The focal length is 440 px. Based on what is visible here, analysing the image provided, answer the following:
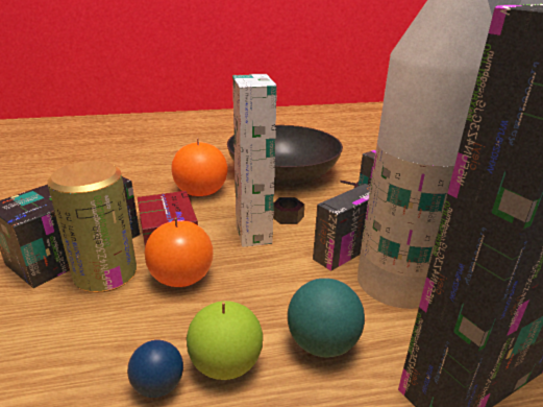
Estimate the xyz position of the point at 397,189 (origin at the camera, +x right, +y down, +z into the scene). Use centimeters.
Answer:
(11.1, -1.2, 38.5)

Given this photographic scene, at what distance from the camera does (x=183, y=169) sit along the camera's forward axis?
0.59 metres

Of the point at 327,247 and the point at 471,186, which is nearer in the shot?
the point at 471,186

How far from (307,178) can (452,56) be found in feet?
1.09

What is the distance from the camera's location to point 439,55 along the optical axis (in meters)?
0.33

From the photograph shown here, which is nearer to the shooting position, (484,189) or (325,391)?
(484,189)

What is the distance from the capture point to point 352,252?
0.50 m

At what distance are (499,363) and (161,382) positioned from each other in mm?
242

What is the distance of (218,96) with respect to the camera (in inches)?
39.56

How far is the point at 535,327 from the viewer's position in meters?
0.30

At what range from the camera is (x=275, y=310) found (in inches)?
16.88

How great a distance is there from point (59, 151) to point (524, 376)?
756 millimetres

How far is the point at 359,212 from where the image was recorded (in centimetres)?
47.7

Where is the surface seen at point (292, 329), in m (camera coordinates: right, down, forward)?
(0.017, 0.105, 0.361)

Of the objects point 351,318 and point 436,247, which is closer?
point 436,247

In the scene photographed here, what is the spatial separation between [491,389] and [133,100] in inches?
34.57

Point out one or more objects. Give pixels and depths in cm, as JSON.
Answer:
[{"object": "bottle", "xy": [422, 136], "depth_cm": 35.4}, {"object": "box", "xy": [340, 228], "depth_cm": 46.4}, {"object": "ball", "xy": [325, 317], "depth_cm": 34.3}]

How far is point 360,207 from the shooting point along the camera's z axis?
47.4 centimetres
